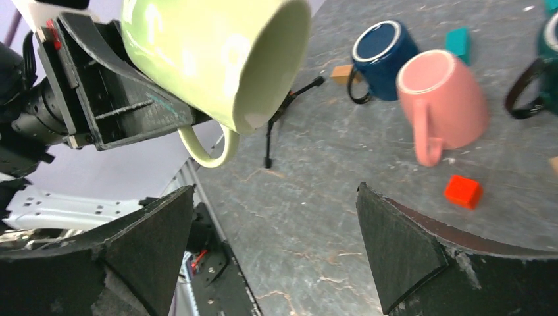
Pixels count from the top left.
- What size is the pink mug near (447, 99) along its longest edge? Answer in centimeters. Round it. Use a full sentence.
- The real-world length of the pink mug near (447, 99) comes to approximately 12 centimeters.
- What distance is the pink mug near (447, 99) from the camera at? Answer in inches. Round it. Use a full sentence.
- Seen from the camera, the pink mug near (447, 99) lies at a depth of 11 inches.
